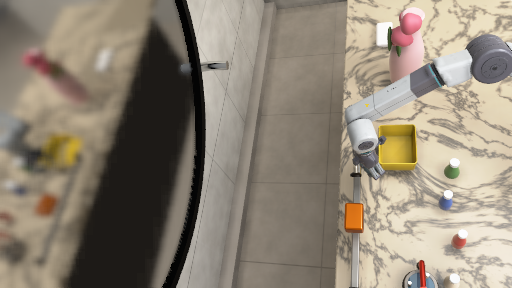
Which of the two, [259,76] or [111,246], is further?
[259,76]

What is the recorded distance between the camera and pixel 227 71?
246.6 cm

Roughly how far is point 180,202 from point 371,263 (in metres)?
0.713

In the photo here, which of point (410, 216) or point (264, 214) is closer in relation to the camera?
point (410, 216)

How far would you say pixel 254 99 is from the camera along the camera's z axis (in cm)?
282.2

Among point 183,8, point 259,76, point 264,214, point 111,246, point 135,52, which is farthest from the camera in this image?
point 259,76

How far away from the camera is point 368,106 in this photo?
3.846 feet

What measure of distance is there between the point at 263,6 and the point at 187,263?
2.120 m

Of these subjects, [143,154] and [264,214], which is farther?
[264,214]

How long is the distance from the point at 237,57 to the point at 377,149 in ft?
4.449

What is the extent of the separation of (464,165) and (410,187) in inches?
7.92

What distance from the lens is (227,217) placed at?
2434 millimetres

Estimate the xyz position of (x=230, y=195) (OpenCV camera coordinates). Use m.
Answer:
(-0.156, 0.314, 2.485)

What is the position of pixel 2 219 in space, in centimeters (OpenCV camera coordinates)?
(-51.1, 15.2, 82.1)

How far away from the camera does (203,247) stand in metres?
2.114

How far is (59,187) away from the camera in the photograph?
3.165ft

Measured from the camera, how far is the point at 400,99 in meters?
1.139

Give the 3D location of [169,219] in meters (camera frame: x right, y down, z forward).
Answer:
(-0.307, 0.268, 1.447)

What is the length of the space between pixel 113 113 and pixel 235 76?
4.928 feet

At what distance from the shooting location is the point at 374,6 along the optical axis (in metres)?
1.890

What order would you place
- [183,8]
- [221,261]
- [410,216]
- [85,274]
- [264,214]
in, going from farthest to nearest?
[264,214] → [221,261] → [183,8] → [410,216] → [85,274]

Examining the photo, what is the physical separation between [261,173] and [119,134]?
5.000ft

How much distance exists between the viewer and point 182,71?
5.098ft
